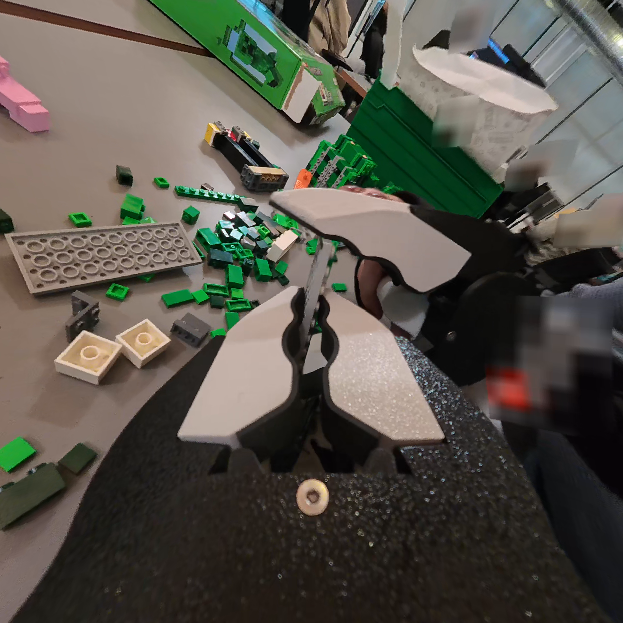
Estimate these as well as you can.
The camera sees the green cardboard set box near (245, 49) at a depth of 408 millimeters.
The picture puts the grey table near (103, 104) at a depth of 221 millimeters.
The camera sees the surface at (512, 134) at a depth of 380 millimeters.
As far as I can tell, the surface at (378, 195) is 145 millimeters from the camera.
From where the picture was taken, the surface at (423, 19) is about 4567 millimeters away.
